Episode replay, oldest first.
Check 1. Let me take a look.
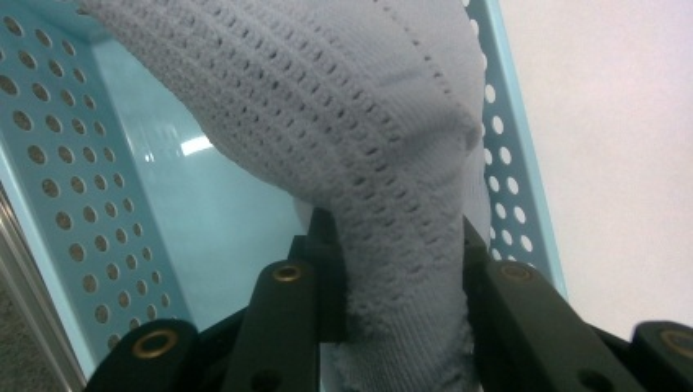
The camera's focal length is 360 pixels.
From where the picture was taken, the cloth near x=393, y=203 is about 7.6 cm away.
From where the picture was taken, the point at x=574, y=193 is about 25.1 cm away.
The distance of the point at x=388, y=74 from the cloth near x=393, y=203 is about 2.8 cm.
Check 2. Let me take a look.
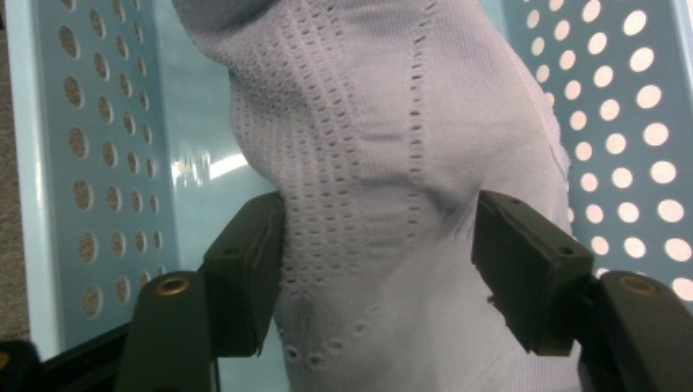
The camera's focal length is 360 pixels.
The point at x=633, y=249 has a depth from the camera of 15.0 cm.
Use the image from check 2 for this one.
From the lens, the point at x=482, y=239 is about 9.4 cm away.
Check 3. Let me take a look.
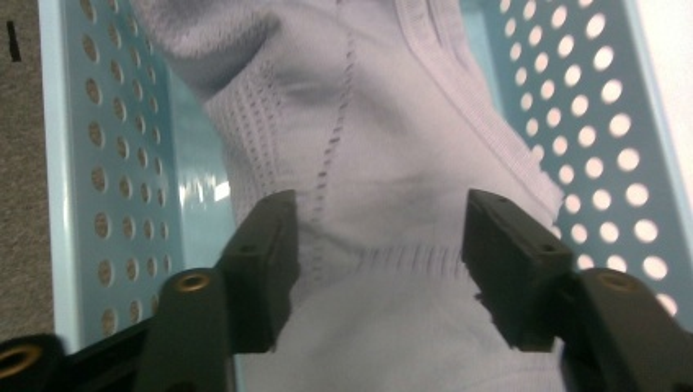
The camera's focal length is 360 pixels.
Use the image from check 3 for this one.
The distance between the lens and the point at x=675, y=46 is 25.3 cm.
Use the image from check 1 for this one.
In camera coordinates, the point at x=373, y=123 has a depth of 7.3 cm.
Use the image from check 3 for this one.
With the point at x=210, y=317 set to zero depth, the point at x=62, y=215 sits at 3.9 cm.
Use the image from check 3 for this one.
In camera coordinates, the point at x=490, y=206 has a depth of 9.1 cm.
